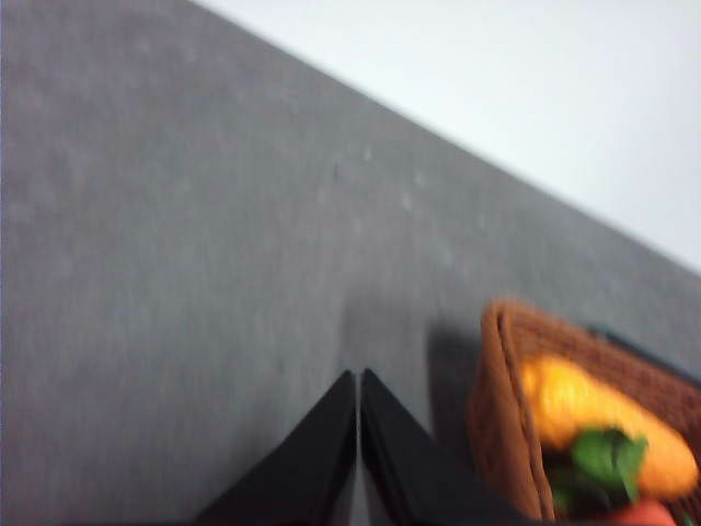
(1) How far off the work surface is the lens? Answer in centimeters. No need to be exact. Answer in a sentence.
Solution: The camera is at 20 cm.
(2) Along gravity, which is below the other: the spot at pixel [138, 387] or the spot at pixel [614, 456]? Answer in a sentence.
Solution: The spot at pixel [138, 387] is lower.
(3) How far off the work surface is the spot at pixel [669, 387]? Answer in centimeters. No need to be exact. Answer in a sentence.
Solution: It's 6 cm up.
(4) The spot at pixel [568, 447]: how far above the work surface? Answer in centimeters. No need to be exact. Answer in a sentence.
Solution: Its height is 4 cm.
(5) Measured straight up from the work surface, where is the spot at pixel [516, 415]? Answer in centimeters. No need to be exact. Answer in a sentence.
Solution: It's 7 cm up.
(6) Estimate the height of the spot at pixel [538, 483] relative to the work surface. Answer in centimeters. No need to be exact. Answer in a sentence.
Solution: It's 7 cm up.
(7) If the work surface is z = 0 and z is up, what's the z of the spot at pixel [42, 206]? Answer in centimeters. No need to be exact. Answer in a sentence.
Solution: It's 0 cm up.
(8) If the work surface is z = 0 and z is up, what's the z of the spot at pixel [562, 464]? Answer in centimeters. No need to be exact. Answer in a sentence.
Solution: It's 3 cm up.
